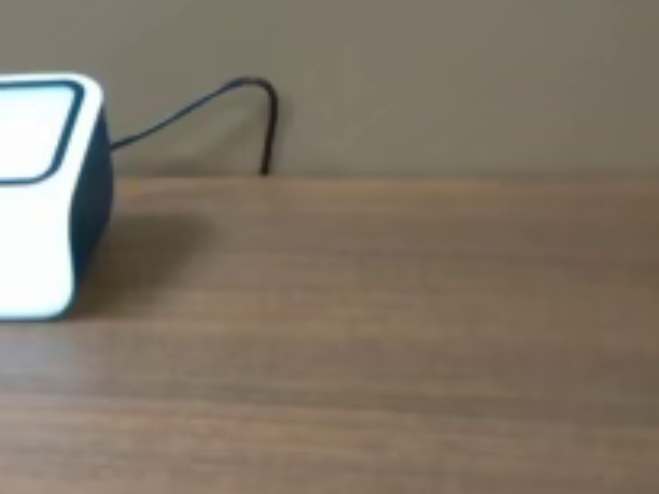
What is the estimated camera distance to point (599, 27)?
582 millimetres

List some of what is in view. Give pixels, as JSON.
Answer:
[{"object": "thin dark cable", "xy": [272, 114]}]

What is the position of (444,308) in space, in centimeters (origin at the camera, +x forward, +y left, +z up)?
(49.2, -5.3, -2.8)

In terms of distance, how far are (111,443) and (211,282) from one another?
0.13 m

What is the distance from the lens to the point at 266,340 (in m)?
0.48

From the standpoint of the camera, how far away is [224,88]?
62.9cm

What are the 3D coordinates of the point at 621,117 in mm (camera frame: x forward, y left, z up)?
(606, -167, 75)

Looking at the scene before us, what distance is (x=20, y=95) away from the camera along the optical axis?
21.46 inches

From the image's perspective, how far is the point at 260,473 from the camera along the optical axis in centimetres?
39.6

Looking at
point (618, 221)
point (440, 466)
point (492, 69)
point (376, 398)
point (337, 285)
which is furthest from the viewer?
point (492, 69)

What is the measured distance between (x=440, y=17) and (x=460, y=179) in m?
0.10

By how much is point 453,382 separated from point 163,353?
13.1 cm

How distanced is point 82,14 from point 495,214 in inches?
10.66

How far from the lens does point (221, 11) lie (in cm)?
60.5

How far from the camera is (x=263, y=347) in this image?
0.47m

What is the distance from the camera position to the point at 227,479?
1.297 feet

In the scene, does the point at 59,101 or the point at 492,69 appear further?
the point at 492,69

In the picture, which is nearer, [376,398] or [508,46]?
[376,398]
